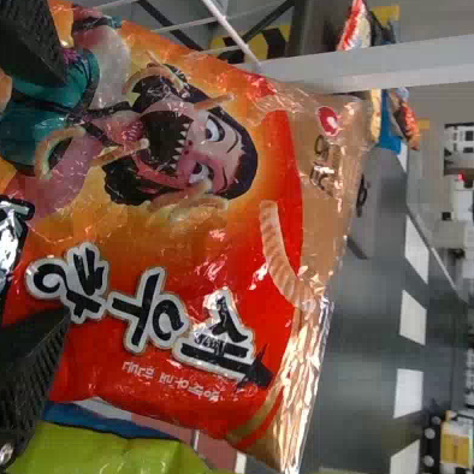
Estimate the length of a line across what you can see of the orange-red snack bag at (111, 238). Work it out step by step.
Real span: about 13.7 cm
Opposite edges: (67, 400), (166, 41)
Span in pixels = sqrt((166 - 67)^2 + (400 - 41)^2) = 372 px
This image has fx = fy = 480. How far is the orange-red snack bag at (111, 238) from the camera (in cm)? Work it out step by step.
Depth = focal length * real span / span in pixels = 480 * 13.7 / 372 = 17.7 cm
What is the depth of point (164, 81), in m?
0.183
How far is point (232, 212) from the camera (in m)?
0.180
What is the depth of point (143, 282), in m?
0.164
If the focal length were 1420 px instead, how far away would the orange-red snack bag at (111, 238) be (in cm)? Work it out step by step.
Depth = focal length * real span / span in pixels = 1420 * 13.7 / 372 = 52.3 cm
